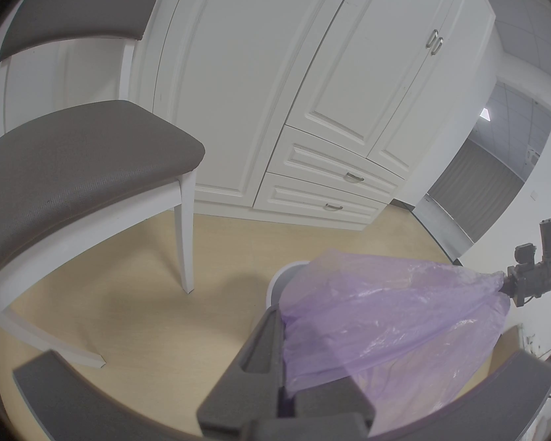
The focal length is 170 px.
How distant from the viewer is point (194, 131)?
46.0 centimetres

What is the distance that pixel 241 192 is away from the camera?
662 millimetres

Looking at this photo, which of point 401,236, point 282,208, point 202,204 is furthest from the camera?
point 401,236

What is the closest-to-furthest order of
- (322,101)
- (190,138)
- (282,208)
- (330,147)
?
1. (190,138)
2. (322,101)
3. (330,147)
4. (282,208)

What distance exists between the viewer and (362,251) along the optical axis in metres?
0.943

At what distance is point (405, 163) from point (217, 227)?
97.1 cm

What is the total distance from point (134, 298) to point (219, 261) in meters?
0.299

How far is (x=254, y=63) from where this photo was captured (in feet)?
1.175

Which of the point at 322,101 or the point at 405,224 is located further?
the point at 405,224

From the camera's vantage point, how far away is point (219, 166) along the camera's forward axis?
0.565 m

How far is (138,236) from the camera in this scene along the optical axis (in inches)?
20.33

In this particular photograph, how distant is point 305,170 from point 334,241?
0.454 m

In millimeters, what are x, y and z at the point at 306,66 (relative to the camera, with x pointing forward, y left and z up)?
(380, -83, 441)

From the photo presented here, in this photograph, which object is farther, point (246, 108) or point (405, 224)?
point (405, 224)

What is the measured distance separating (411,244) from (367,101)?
55.16 inches

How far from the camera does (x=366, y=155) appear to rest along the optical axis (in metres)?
0.646

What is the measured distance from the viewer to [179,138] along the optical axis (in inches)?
7.70

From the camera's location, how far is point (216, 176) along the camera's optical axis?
0.588 meters

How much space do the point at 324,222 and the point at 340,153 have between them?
41.5 centimetres

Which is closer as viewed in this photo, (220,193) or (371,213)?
(220,193)

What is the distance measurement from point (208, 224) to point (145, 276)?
0.315 meters

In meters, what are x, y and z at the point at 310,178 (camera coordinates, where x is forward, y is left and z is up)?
(0.682, -0.144, 0.175)

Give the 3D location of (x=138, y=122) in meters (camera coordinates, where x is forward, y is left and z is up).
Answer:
(0.203, 0.217, 0.153)
